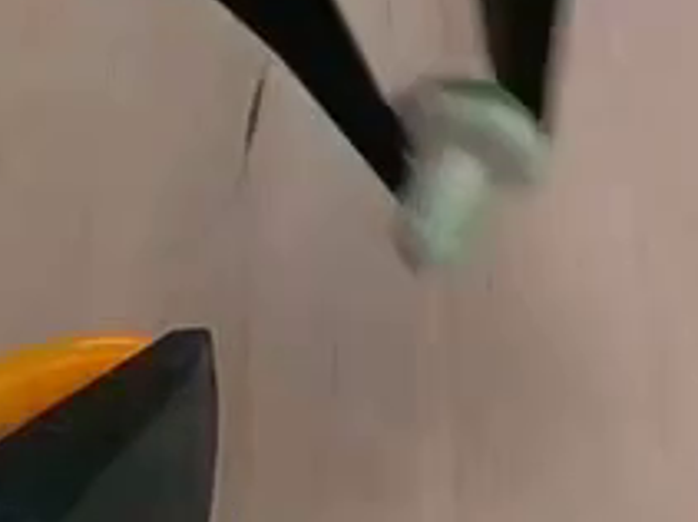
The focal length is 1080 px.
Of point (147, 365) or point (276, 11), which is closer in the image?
point (147, 365)

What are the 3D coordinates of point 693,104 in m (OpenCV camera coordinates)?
(0.094, -0.043, 0.291)

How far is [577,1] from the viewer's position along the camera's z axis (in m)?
0.311

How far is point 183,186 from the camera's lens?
11.14 inches

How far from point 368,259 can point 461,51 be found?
0.072 metres

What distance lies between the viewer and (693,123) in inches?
11.35

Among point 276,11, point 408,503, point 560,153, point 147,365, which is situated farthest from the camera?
point 560,153

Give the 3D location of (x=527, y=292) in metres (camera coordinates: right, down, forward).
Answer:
(0.044, 0.007, 0.265)

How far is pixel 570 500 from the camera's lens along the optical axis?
0.788 ft

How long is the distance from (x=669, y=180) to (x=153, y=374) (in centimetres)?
21.4

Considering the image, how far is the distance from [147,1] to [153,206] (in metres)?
0.072

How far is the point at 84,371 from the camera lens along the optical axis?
0.813 ft

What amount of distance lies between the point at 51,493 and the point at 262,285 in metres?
0.196

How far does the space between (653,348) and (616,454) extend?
0.094ft

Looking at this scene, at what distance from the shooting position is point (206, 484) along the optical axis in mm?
100

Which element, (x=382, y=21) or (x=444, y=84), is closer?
(x=444, y=84)

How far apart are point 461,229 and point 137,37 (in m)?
0.158

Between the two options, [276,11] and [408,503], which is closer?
[276,11]

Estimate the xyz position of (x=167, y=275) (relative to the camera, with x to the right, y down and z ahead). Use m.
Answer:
(-0.045, 0.003, 0.270)

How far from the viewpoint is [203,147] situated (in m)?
0.289

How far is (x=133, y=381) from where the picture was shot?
0.092 metres

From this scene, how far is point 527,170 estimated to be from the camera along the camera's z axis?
18.6 centimetres

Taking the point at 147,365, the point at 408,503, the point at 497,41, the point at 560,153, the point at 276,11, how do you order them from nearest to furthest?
the point at 147,365 → the point at 276,11 → the point at 497,41 → the point at 408,503 → the point at 560,153
